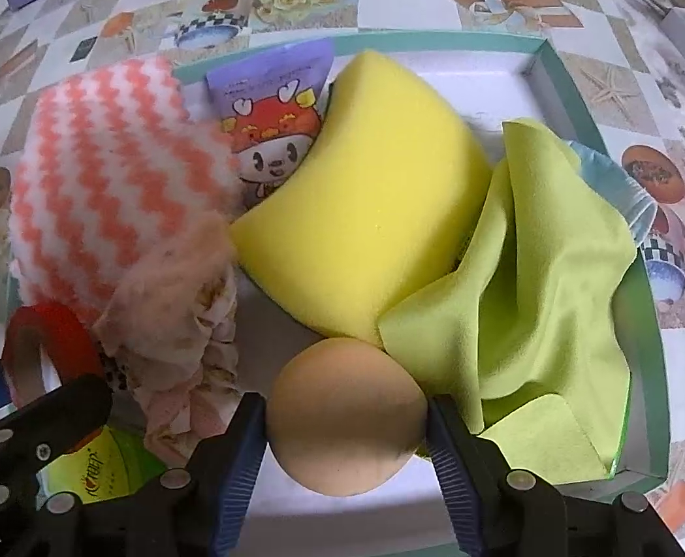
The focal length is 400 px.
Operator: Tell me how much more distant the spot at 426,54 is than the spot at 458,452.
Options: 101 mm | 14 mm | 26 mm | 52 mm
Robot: 101 mm
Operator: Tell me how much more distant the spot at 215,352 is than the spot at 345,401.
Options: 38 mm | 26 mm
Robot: 26 mm
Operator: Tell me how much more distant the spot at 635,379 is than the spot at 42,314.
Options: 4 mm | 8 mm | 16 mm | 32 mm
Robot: 32 mm
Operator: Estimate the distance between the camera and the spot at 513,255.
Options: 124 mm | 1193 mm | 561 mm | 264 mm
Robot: 124 mm
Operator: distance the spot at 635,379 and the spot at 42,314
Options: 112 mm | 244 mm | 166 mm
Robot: 244 mm
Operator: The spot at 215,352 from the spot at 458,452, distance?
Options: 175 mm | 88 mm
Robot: 88 mm
